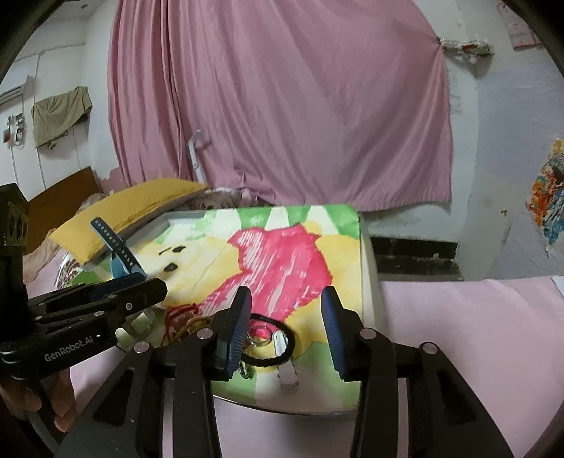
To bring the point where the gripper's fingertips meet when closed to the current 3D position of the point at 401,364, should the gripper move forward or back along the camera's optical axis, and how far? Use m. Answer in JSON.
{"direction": "back", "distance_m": 0.070}

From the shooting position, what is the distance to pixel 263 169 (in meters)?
1.273

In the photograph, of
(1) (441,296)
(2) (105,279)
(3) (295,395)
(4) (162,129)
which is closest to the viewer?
(3) (295,395)

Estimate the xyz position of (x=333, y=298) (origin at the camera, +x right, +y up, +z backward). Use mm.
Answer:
(25, -30, -103)

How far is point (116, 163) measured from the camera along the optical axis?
1556 millimetres

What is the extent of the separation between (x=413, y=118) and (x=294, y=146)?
68.1 centimetres

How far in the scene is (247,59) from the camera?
0.886 metres

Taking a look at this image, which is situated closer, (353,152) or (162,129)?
(353,152)

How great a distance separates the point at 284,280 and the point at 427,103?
118.2cm

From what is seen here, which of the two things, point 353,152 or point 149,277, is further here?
point 353,152

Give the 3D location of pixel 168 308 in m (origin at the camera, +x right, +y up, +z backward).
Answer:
(-0.124, -0.076, -0.201)

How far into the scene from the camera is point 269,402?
11.7 cm

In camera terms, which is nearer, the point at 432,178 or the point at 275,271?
the point at 275,271

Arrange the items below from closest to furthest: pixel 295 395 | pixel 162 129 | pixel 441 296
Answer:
pixel 295 395
pixel 441 296
pixel 162 129

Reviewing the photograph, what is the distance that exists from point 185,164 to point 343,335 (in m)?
1.509

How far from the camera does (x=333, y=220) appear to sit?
28.5cm

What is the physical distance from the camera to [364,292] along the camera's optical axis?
0.192 metres

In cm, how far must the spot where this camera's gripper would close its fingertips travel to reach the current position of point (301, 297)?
8.3

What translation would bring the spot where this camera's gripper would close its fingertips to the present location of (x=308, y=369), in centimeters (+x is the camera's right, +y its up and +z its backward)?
(1.8, -6.1, -0.9)

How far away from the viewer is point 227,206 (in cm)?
99.6

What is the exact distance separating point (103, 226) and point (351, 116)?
110.3 cm

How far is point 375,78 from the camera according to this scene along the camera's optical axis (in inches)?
30.68

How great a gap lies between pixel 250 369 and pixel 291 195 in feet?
4.009

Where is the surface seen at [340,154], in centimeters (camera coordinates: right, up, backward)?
(30.6, 44.4, -106.9)

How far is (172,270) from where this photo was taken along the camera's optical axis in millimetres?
263

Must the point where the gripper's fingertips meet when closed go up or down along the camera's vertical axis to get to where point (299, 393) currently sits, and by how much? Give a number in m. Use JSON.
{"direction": "down", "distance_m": 0.071}

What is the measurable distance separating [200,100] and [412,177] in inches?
53.56
